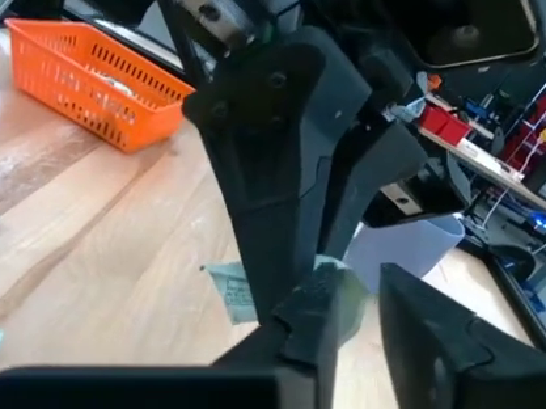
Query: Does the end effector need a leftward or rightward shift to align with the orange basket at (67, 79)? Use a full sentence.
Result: Relative to my fingers, the orange basket is on my left.
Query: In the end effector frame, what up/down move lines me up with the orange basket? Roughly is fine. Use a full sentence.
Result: To line the gripper up with the orange basket in its own frame, it must move 31 mm up.
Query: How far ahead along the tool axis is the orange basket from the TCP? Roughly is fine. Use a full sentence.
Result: The approach depth from the fingertips to the orange basket is about 292 mm.
